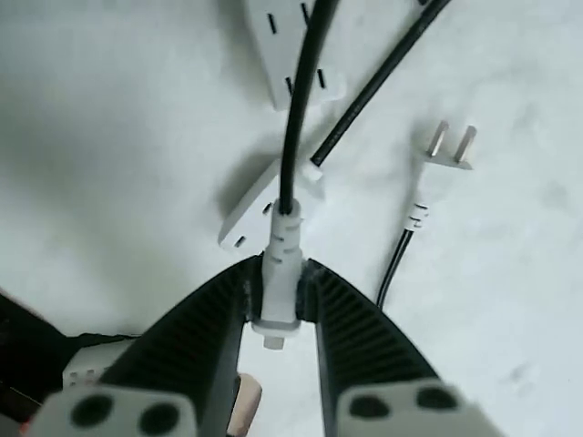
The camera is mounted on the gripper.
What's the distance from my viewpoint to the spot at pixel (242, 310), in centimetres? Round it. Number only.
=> 12
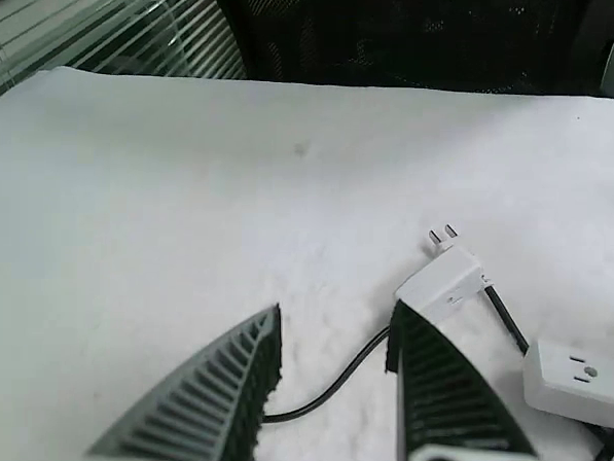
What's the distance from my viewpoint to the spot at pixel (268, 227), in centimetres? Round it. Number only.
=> 29
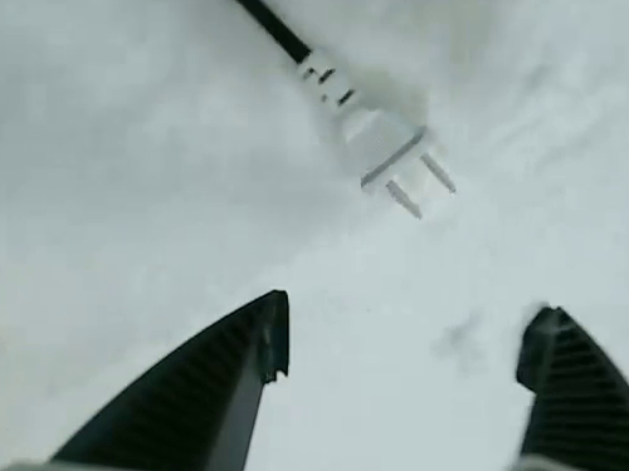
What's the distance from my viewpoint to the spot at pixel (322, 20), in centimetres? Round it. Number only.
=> 15
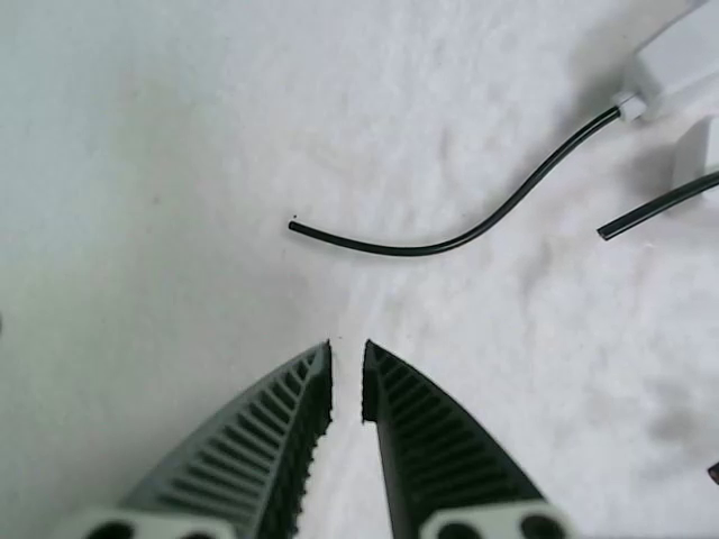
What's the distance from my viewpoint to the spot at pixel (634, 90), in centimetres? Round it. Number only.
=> 15
